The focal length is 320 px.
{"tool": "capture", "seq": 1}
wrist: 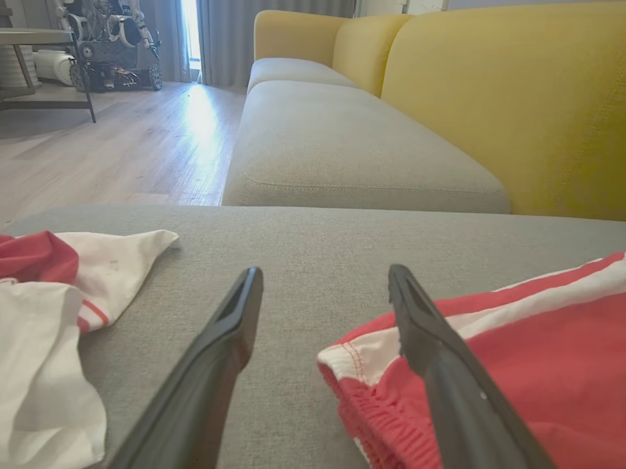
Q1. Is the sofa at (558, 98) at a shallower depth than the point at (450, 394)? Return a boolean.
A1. False

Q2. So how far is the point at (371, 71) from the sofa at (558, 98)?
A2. Approximately 1.189 m.

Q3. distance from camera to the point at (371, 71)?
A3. About 1.606 m.

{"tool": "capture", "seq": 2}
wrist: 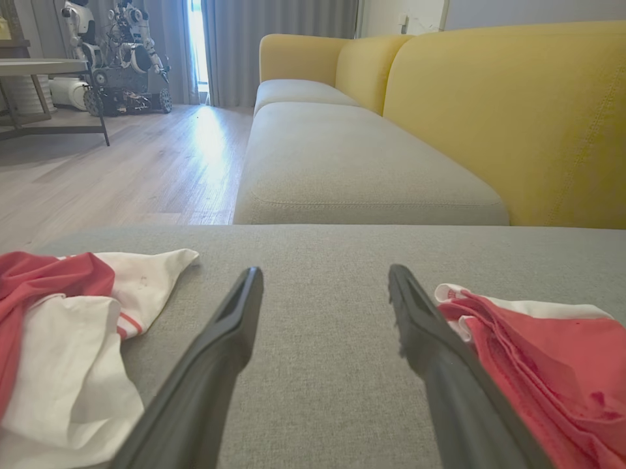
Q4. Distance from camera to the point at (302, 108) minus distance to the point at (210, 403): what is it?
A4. 1.264 m farther.

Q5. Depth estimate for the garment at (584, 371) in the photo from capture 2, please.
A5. 0.172 m or so.

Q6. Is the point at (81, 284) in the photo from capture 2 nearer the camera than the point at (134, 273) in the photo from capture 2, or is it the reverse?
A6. The point at (81, 284) in the photo from capture 2 is the nearer one.

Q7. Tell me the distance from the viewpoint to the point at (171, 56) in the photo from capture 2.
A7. The point at (171, 56) in the photo from capture 2 sits about 3.208 m away.

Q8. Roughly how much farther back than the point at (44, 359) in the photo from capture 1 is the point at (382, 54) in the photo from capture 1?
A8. Close to 1.352 m.

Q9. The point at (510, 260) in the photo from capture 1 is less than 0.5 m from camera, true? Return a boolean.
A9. True

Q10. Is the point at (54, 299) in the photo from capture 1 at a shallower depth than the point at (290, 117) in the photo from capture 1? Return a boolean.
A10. True

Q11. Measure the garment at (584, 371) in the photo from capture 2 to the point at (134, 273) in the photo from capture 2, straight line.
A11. roughly 0.334 m

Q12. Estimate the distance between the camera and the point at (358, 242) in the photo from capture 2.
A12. I'd say 0.378 m.

